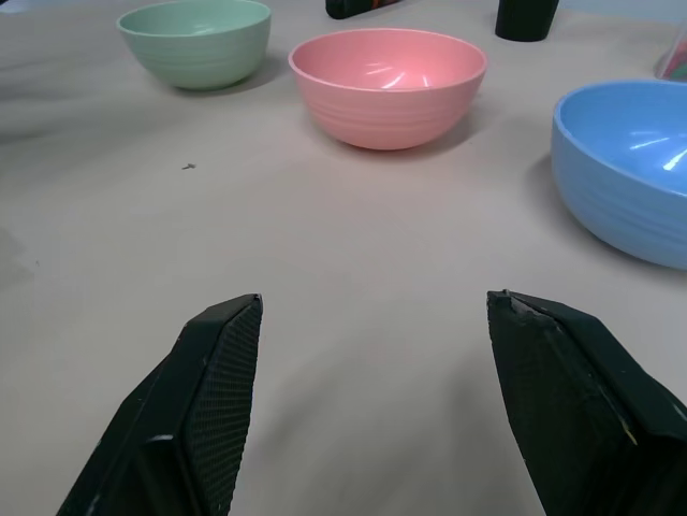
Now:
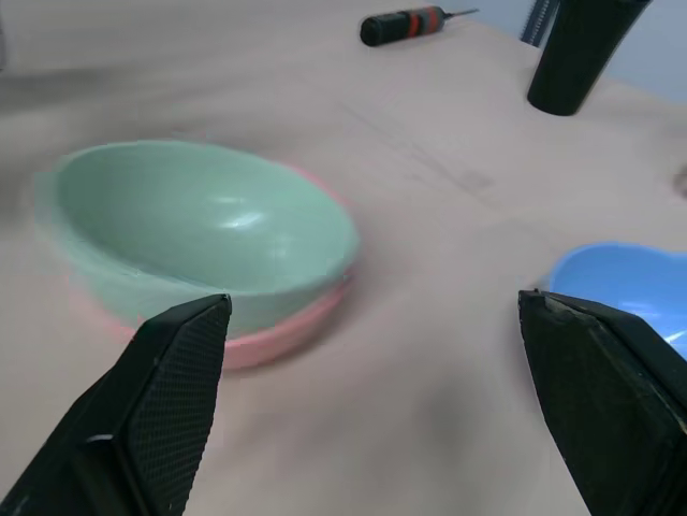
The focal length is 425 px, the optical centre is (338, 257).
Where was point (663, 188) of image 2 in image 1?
[645, 77]
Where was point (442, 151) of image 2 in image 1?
hidden
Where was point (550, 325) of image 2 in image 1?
on the gripper
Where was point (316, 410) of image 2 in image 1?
[359, 273]
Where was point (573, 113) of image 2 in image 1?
[543, 38]
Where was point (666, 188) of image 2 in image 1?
[647, 77]
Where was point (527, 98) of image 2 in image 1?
[496, 34]
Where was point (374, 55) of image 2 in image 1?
[344, 25]
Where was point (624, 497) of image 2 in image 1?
on the gripper
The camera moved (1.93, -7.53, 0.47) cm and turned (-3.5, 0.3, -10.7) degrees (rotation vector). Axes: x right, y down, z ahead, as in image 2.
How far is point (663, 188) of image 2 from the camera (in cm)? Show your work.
In image 1: (645, 77)
Lens distortion: small
Corrected for the turn = (645, 77) rotated by (3.5, -0.3, 10.7) degrees = (680, 108)
Disparity in y = 108 - 188 = -80 px
Pixels from centre = 108 - 257 = -149 px
Depth = (focal length * move down - pixels from centre * move ahead) / disparity = (425 * (-7.53) - (-149) * 0.47) / (-80) = (-3200.25 - (-70.03)) / (-80) = -3130.22 / (-80) = 39.1 cm
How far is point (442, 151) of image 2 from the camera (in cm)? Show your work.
In image 1: hidden, so can't triangulate
Estimated depth ≈ 38.5 cm
